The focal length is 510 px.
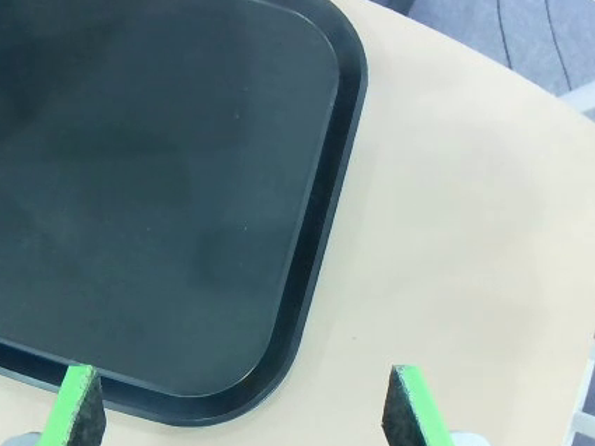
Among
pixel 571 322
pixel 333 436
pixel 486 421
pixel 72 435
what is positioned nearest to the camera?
pixel 72 435

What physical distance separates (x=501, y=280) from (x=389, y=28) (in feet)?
0.60

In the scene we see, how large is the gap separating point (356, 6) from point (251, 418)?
267 millimetres

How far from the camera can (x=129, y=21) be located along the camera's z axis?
27.7cm

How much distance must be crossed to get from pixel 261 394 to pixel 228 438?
3.9cm

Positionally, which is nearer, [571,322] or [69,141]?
[69,141]

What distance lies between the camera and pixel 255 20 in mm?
294

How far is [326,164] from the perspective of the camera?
0.950 feet

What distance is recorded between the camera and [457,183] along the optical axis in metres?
0.32

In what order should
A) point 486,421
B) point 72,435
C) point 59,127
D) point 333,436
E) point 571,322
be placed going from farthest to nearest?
point 571,322 → point 486,421 → point 333,436 → point 59,127 → point 72,435

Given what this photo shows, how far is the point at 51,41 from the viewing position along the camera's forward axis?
266 millimetres

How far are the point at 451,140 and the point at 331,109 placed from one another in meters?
0.08

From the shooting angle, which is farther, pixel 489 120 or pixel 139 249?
pixel 489 120

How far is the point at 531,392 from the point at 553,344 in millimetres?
38

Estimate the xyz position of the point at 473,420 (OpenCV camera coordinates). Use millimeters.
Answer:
(120, 128, 305)

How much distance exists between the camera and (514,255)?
32.3 centimetres

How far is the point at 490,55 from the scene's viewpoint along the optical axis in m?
1.38

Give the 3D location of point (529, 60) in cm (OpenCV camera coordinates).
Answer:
(72.4, -51.3, 141.1)

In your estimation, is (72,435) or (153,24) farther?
(153,24)

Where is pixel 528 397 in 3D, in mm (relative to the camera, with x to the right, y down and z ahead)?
(165, 119, 317)

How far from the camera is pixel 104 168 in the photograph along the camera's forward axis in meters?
0.27

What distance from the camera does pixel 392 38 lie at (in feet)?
1.04

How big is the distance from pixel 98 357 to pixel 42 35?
194 millimetres
